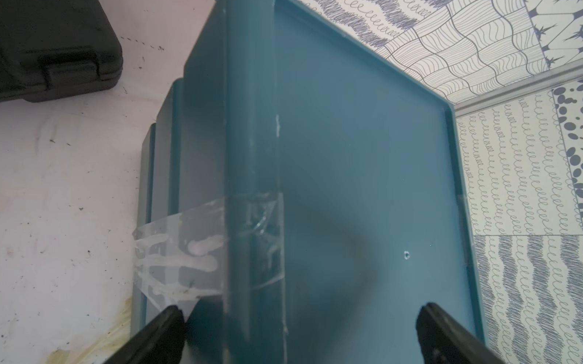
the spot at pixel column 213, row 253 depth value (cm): 8.0
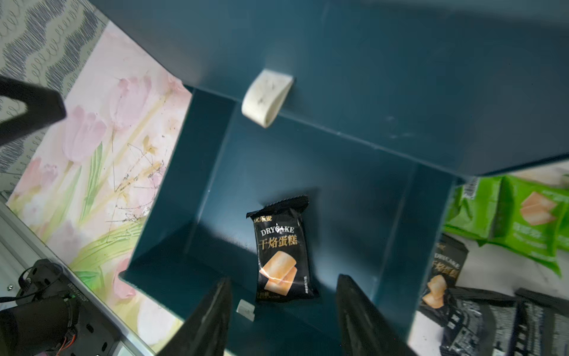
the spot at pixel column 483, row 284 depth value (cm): 20.8
